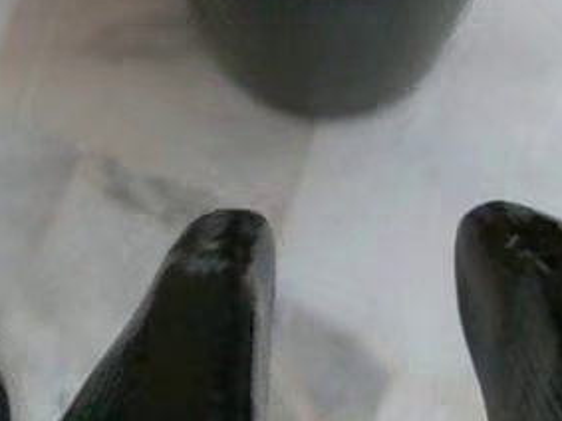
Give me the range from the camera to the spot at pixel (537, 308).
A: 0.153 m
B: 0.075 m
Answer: B
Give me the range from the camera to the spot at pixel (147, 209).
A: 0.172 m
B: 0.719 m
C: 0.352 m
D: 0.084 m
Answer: B
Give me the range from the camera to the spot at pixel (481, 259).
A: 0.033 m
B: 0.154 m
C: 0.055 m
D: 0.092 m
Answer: D
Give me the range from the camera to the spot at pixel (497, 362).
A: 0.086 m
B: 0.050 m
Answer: A
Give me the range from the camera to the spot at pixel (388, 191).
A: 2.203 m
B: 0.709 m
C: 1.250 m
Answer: B
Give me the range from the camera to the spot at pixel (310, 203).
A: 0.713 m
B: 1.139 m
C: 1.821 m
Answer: A
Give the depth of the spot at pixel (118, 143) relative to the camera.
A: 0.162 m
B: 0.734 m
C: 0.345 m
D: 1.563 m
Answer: B
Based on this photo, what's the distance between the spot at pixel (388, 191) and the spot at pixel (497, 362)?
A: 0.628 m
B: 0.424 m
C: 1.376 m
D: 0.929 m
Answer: A
